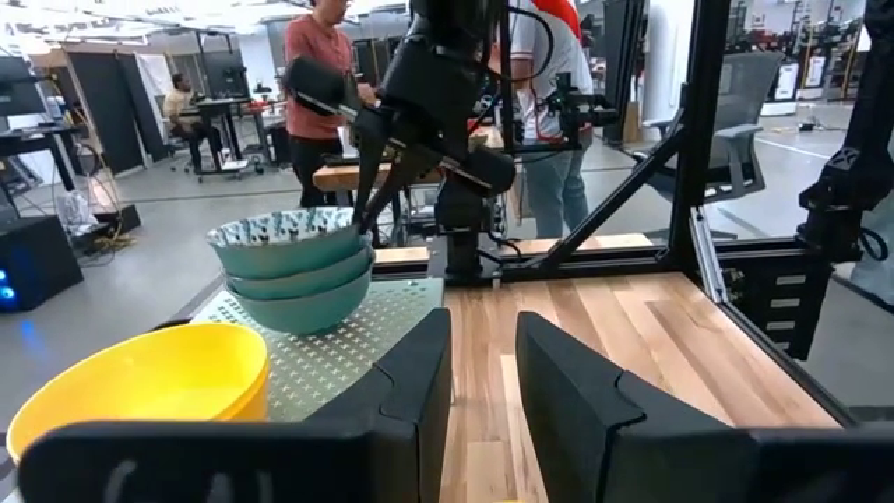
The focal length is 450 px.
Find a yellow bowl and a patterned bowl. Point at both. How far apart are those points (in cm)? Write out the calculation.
Yellow bowl: pixel (182, 375), depth ~ 30.0 cm
Patterned bowl: pixel (309, 250), depth ~ 32.8 cm
Offset across the image ~ 11.4 cm
Depth offset = 32.8 - 30.0 = 2.8 cm
Total distance = sqrt(offset across the image**2 + depth offset**2) = sqrt(11.4**2 + 2.8**2) = 11.7 cm
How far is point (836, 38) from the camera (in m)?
4.519
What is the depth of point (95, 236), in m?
3.997
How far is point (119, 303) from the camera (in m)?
2.941
